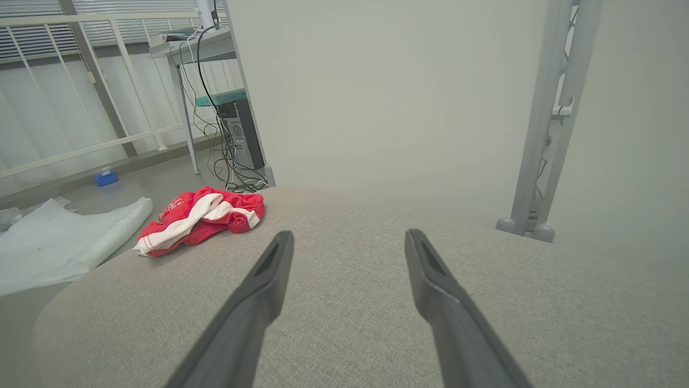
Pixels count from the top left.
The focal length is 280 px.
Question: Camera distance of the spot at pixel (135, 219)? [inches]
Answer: 45.5 inches

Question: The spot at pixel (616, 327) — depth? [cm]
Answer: 21.6 centimeters

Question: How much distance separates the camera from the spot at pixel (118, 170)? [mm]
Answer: 1898 millimeters

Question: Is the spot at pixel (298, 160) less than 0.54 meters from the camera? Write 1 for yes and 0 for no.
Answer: 0

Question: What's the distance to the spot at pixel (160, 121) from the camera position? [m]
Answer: 1.987 meters

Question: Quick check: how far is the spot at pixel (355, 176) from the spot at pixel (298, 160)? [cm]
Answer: 26.9 centimeters

